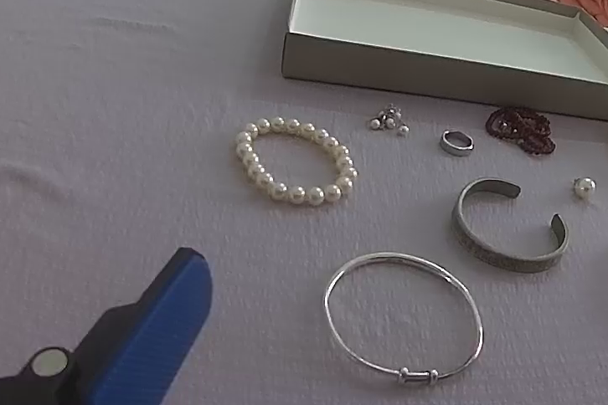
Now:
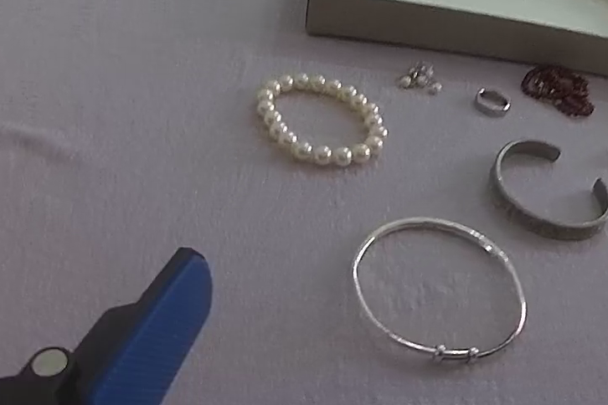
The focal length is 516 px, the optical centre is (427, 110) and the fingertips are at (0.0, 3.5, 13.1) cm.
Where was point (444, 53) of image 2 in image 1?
[412, 95]
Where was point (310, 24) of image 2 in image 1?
[286, 68]
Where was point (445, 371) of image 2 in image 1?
[408, 392]
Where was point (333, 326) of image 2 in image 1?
[307, 352]
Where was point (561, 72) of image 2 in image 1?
[524, 112]
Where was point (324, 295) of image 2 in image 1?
[299, 324]
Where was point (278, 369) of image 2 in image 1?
[258, 389]
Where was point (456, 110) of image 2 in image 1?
[422, 151]
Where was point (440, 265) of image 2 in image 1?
[405, 297]
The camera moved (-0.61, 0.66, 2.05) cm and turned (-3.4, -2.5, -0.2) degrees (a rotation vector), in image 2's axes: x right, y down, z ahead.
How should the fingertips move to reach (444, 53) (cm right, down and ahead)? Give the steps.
In image 1: (412, 95)
Lens distortion: too large to triangulate
Depth by eye ≈ 35.9 cm
Right of the camera = (x - centre x) · depth / focal length = (444 - 427) · 35.9 / 516 = 1.2 cm
Down from the camera = (y - centre y) · depth / focal length = (53 - 110) · 35.9 / 516 = -4.0 cm
From the fingertips = (right, down, depth) - fingertips = (1.2, -4.0, 35.9) - (0.0, 3.5, 13.1) = (1.2, -7.5, 22.8) cm
If I closed now, would that point be between the fingertips? no
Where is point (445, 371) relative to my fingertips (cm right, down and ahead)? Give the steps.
In image 1: (408, 392)
Lens distortion: too large to triangulate
Depth by eye ≈ 16.8 cm
Right of the camera ≈ 0.7 cm
Down from the camera ≈ 9.4 cm
From the fingertips = (right, down, depth) - fingertips = (0.7, 9.4, 16.8) - (0.0, 3.5, 13.1) = (0.7, 5.9, 3.7) cm
If I closed now, would that point be between the fingertips? no
